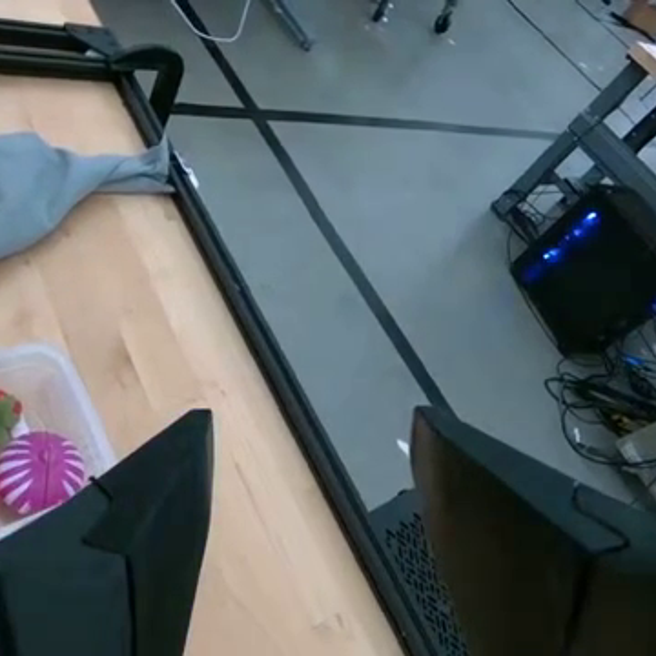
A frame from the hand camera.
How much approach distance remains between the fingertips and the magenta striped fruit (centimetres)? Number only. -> 22.3
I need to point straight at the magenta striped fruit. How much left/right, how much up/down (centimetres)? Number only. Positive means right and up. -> [-14.6, -15.3]
